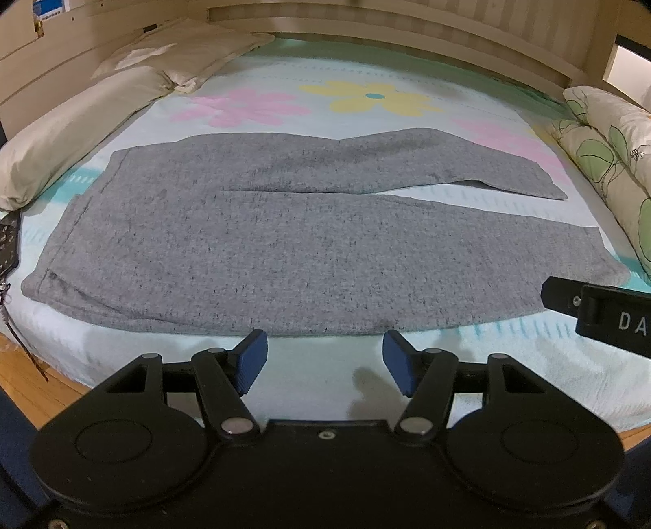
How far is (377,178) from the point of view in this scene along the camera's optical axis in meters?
0.398

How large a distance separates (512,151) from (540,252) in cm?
33.7

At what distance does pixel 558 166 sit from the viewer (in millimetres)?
543

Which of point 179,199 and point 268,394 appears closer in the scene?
point 268,394

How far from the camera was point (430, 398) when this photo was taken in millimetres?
70

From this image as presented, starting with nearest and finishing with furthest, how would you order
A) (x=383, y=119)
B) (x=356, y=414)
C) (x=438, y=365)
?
(x=438, y=365), (x=356, y=414), (x=383, y=119)

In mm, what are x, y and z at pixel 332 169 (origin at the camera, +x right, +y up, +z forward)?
(7, 133, 393)

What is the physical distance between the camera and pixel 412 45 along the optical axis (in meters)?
0.982

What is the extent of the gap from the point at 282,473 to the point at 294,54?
1.158 meters

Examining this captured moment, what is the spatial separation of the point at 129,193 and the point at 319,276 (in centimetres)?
27.7

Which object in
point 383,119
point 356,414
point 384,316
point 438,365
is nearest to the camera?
point 438,365

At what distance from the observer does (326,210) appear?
345mm

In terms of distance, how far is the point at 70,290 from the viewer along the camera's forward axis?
0.231m

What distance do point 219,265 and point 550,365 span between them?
35.0 centimetres

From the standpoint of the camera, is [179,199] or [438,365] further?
[179,199]

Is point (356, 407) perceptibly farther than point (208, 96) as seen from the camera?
No

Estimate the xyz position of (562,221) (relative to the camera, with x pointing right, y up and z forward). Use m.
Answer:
(0.398, 0.080, 0.399)

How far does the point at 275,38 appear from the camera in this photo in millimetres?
1013

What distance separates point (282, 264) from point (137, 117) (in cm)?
56.8

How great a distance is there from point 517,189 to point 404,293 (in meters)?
0.327

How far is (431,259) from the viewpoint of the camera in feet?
1.035

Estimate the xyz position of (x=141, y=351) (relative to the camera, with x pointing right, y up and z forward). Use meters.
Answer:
(-0.162, -0.072, 0.222)

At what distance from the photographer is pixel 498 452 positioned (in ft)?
0.154
